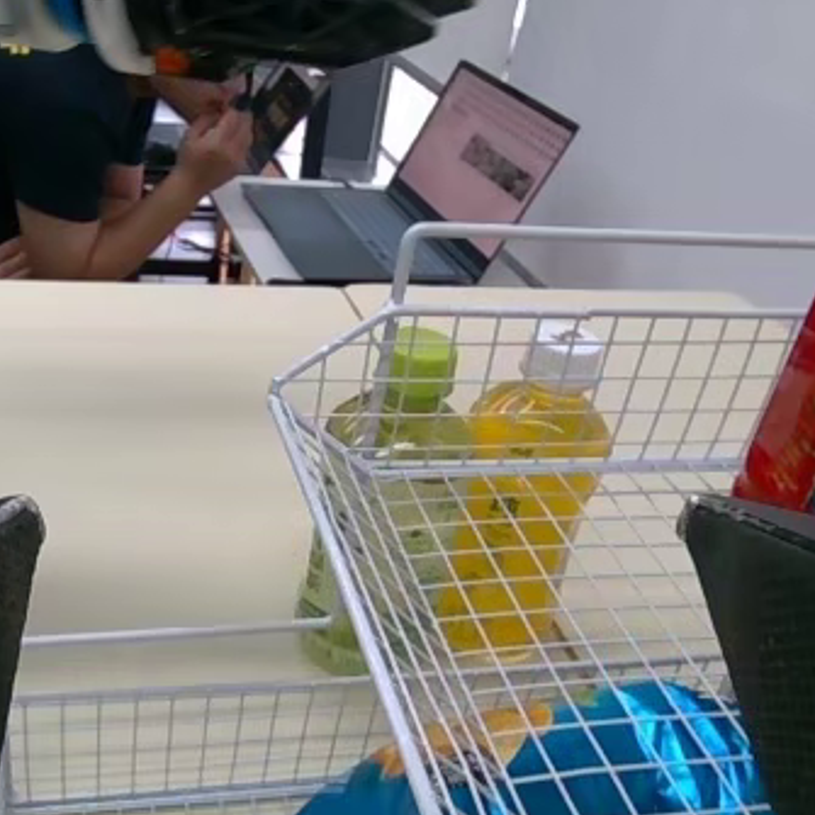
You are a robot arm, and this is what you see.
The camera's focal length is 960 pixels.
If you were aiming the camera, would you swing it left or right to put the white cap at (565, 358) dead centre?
Right.

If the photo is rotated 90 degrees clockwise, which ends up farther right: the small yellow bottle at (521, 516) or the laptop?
The laptop.

